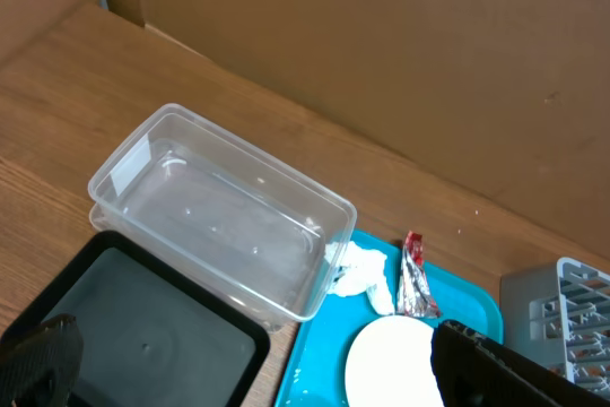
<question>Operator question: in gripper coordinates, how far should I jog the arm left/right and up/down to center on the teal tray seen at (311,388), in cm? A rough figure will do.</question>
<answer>right 7 cm and down 36 cm</answer>
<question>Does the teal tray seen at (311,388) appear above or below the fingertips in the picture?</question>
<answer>below</answer>
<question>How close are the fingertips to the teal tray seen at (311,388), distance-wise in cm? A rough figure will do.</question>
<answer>approx. 45 cm</answer>
